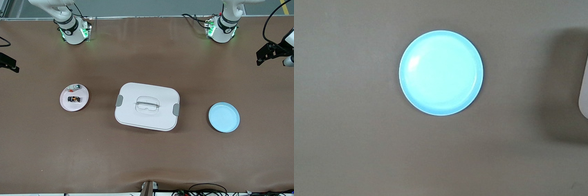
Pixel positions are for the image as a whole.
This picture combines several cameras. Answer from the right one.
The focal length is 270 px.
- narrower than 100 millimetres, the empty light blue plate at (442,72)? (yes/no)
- No.
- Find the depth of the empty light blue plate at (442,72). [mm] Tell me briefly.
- The z-distance from the camera to the empty light blue plate at (442,72) is 602 millimetres.
